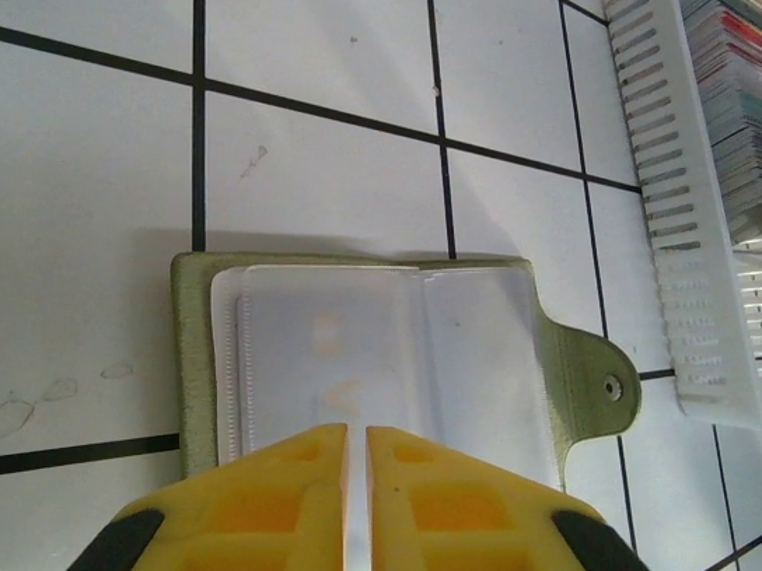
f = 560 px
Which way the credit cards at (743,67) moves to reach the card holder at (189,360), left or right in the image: left.
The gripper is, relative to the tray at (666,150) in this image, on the left.
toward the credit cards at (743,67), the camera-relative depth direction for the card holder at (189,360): farther
